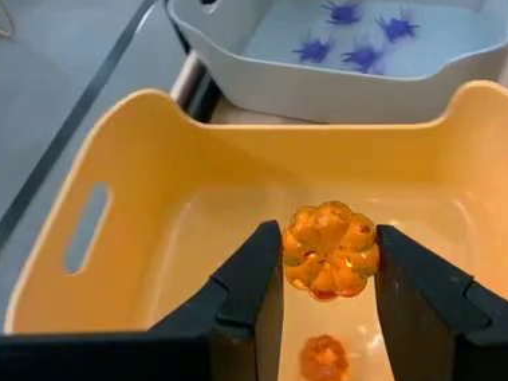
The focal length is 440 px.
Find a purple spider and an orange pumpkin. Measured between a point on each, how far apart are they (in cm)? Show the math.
Purple spider: pixel (345, 15), depth ≈ 33.7 cm
Orange pumpkin: pixel (330, 246), depth ≈ 9.7 cm
Offset in the image plane ≈ 14.1 cm
Depth offset = 33.7 - 9.7 = 24.0 cm
Straight-line distance = √(offset in the image plane² + depth offset²) = √(14.1² + 24.0²) = 27.8 cm
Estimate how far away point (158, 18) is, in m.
1.85
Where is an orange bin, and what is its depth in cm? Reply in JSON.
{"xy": [452, 177], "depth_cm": 22.7}
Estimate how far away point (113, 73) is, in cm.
171.1
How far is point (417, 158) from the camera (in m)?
0.23
